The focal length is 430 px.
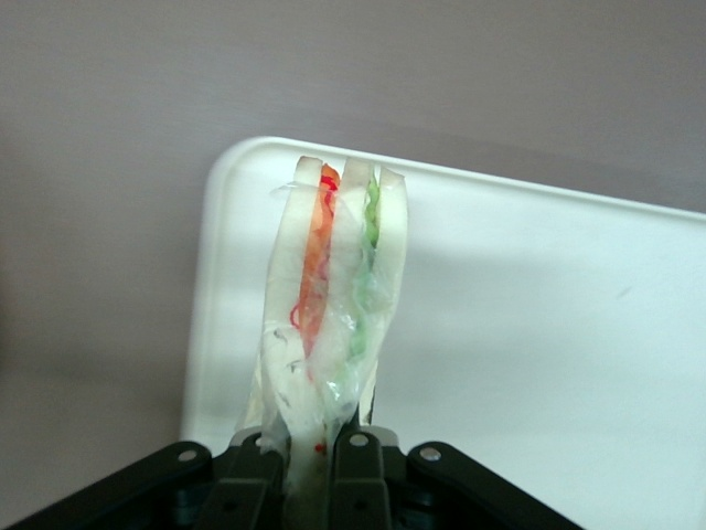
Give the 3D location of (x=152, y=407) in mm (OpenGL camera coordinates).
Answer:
(-128, -87, -269)

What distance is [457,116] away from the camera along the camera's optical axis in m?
0.251

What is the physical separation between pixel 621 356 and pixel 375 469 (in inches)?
9.82

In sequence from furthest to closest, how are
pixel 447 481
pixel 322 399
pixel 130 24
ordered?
pixel 130 24 → pixel 322 399 → pixel 447 481

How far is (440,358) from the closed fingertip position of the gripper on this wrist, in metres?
0.129

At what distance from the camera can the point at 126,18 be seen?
0.231m

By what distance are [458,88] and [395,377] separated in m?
0.179

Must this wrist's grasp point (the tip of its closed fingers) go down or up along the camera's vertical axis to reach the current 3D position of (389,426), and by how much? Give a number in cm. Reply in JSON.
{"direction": "down", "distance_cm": 4.9}

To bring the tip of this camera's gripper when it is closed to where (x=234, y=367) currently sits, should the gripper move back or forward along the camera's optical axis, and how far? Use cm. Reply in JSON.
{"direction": "forward", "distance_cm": 9.9}

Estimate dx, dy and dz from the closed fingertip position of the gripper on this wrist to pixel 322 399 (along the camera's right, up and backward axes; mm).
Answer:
(3, 16, 42)

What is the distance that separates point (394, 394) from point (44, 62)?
277 mm

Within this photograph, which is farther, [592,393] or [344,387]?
[592,393]

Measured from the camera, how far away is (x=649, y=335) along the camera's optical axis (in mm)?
281

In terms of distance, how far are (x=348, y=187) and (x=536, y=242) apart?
168 millimetres

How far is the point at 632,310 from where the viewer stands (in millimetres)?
278

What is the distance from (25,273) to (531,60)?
321mm

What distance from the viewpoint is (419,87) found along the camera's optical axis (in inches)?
9.72

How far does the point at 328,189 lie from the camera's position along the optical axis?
144 millimetres

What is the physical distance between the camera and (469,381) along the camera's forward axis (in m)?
0.278

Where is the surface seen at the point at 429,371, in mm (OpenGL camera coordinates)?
(47, -65, -274)

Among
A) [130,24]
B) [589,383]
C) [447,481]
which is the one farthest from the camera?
[589,383]

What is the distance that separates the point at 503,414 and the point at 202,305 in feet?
0.680

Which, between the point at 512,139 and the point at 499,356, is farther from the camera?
the point at 499,356

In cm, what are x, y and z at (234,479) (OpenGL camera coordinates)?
(-2.7, -4.7, -9.6)

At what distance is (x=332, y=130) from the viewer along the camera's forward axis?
9.74 inches

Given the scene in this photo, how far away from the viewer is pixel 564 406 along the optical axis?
28.7 cm

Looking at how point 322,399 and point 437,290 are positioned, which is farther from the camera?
point 437,290
